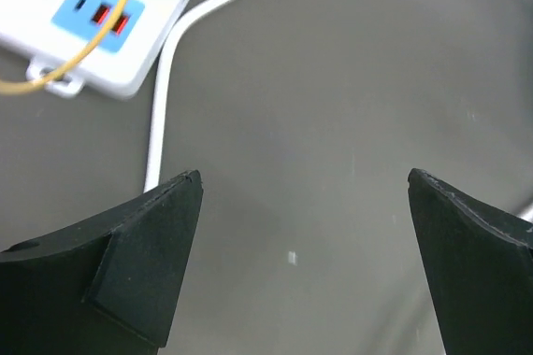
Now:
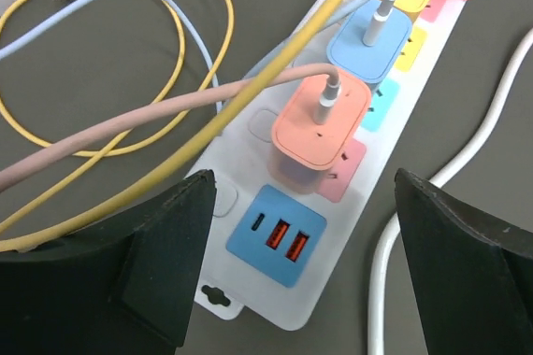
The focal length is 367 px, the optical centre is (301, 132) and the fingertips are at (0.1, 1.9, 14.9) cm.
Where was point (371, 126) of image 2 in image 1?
out of view
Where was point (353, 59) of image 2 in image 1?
out of view
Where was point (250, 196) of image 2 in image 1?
out of view
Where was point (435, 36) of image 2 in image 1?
out of view
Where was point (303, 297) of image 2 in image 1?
[128, 59]
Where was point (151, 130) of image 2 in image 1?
out of view
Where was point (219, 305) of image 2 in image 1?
[61, 82]
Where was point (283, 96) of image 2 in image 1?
out of view
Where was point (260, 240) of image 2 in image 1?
[85, 17]
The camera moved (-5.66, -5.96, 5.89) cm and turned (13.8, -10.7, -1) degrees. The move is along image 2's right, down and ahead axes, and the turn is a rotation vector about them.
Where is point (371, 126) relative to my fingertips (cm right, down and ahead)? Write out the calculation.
Match in image 1: out of view, so can't triangulate
Estimated depth: about 18.3 cm
Right of the camera = (x - centre x) * depth / focal length = (371 - 301) * 18.3 / 367 = 3.5 cm
Down from the camera = (y - centre y) * depth / focal length = (126 - 132) * 18.3 / 367 = -0.3 cm
Offset = (right, down, depth) - fingertips = (3.5, -0.3, 18.3) - (0.1, 1.9, 14.9) = (3.4, -2.2, 3.4) cm
Is that point where the fingertips would close? no
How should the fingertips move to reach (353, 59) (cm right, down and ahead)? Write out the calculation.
Match in image 1: out of view, so can't triangulate
Estimated depth: about 15.0 cm
Right of the camera = (x - centre x) * depth / focal length = (353 - 301) * 15.0 / 367 = 2.1 cm
Down from the camera = (y - centre y) * depth / focal length = (59 - 132) * 15.0 / 367 = -3.0 cm
Offset = (right, down, depth) - fingertips = (2.1, -3.0, 15.0) - (0.1, 1.9, 14.9) = (2.0, -4.9, 0.1) cm
Is that point where the fingertips would close? no
